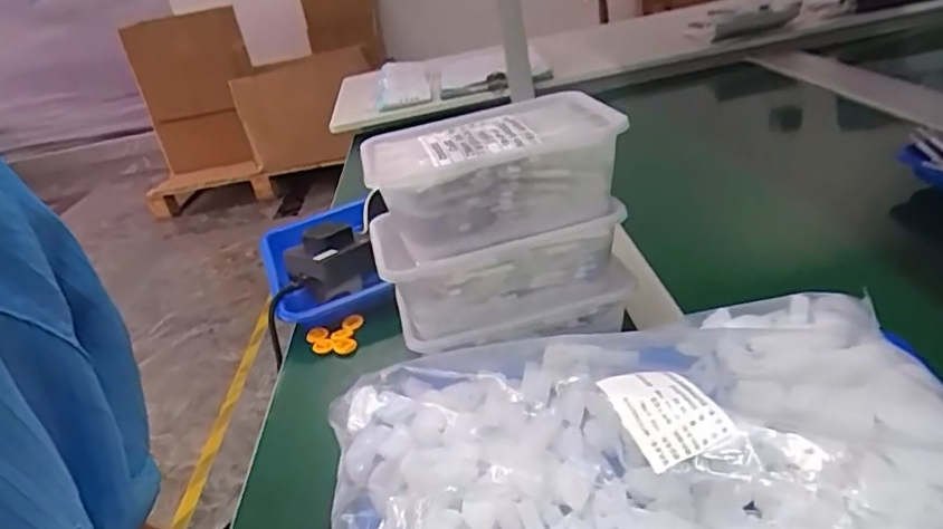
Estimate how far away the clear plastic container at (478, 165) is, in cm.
46.2
